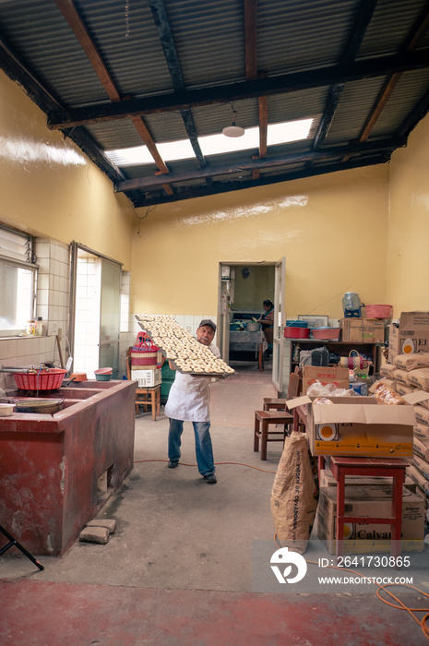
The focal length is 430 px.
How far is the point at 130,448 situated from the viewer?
13.4 ft

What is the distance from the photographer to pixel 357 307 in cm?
750

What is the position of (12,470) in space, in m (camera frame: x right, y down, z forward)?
(-1.21, 0.88, 2.59)

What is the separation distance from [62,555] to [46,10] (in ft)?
12.9

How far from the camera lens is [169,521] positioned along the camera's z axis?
3100 mm

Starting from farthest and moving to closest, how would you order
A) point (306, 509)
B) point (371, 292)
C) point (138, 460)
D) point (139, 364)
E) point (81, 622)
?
1. point (371, 292)
2. point (139, 364)
3. point (138, 460)
4. point (306, 509)
5. point (81, 622)

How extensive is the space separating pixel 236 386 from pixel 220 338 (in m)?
1.13

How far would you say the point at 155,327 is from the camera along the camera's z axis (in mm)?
4652

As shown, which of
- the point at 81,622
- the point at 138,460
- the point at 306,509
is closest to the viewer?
the point at 81,622

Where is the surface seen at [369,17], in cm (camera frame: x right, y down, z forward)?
(144, -283, 400)

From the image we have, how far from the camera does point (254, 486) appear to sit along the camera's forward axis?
3.79m

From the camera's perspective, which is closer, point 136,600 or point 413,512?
point 136,600

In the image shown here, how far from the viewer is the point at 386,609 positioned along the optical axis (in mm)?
2160

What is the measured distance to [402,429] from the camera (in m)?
2.60

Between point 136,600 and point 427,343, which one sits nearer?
point 136,600

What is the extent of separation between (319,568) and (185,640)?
0.97 m

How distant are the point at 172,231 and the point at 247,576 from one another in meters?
6.78

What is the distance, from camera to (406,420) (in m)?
2.54

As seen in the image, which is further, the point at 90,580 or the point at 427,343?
the point at 427,343

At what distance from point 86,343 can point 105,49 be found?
3.91m

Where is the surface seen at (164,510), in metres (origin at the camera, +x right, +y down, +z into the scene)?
(-0.38, 1.43, 3.28)

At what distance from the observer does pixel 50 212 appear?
15.8 ft

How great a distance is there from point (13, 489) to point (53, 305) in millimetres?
2796
